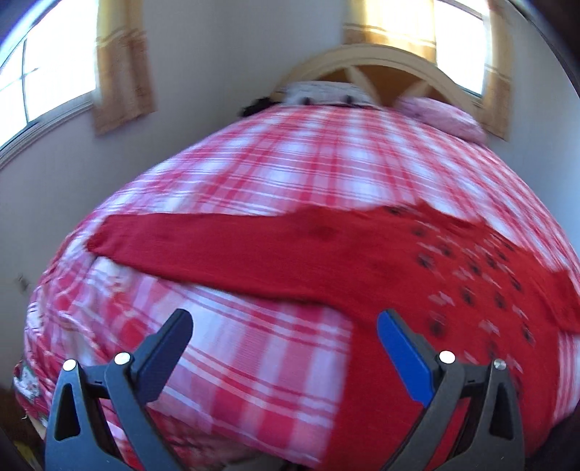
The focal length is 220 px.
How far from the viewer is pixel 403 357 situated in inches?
2.98

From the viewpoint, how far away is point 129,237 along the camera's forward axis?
281 millimetres

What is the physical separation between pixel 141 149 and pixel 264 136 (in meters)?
0.985

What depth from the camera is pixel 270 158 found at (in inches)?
19.00

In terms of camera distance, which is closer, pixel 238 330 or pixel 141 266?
pixel 238 330

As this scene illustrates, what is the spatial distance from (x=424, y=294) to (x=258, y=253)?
19.8cm

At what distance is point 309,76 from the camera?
4.574 feet

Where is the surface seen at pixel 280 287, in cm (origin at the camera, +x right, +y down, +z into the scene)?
(-0.4, 4.2, 22.3)

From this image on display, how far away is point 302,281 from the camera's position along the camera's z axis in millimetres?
227

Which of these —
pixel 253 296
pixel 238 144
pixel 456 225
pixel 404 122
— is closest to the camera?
pixel 253 296

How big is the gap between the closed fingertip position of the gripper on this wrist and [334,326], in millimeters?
87

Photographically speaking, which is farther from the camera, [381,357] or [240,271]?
[240,271]

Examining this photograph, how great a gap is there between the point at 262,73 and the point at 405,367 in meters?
2.096

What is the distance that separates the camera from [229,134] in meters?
0.659

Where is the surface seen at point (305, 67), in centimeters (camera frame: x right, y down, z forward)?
(17.7, -144.3, 134.7)

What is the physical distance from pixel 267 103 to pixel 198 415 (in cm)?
189.1

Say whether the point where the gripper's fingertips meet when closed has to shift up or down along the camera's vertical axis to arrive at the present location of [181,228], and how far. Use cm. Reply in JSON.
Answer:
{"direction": "up", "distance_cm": 6.2}

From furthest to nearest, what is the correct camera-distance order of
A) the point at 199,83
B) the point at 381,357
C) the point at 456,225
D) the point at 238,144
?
the point at 199,83 > the point at 238,144 > the point at 456,225 > the point at 381,357

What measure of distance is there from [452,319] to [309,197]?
278mm

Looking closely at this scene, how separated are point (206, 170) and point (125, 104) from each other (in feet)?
3.079

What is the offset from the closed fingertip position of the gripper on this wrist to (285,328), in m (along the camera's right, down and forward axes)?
(0.001, 0.040, 0.064)

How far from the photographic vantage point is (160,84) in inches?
39.10

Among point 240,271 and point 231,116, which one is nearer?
point 240,271

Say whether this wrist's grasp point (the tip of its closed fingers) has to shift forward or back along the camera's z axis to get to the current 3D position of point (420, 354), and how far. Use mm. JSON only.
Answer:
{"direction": "back", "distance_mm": 66}

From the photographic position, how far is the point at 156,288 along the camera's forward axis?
0.223 meters

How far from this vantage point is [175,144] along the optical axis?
52.86 inches

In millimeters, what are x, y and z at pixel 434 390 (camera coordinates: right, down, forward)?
(51, 49, 50)
